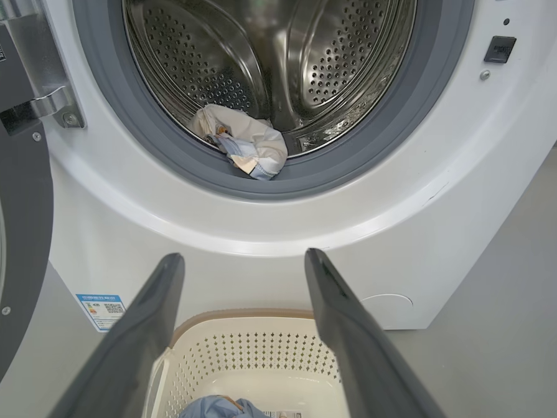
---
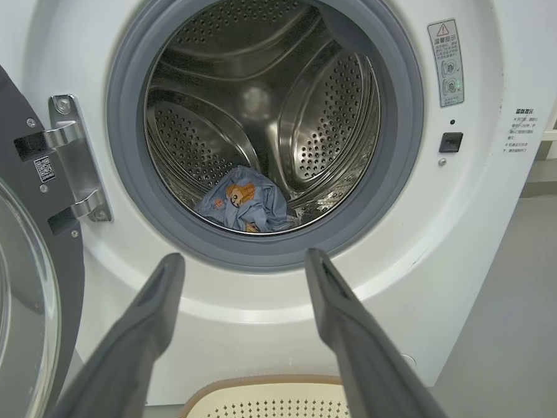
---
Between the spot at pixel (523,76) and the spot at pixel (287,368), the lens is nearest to the spot at pixel (523,76).
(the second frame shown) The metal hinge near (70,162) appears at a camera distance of 27.0 cm.
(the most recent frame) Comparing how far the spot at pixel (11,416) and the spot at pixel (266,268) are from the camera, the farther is the spot at pixel (266,268).
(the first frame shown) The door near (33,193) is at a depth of 22.3 cm.
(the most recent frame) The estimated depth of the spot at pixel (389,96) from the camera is 30.9 cm.
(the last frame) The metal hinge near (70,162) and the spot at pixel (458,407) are 67.3 cm apart.
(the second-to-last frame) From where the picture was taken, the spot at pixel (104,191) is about 30.6 cm away.
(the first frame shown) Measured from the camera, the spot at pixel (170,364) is 36.1 cm away.
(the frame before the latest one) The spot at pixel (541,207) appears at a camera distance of 84.1 cm.
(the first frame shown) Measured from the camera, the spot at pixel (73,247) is 34.0 cm away.
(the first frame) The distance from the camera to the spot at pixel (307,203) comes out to 35.6 cm.
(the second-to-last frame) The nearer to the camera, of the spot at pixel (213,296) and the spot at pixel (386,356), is the spot at pixel (386,356).
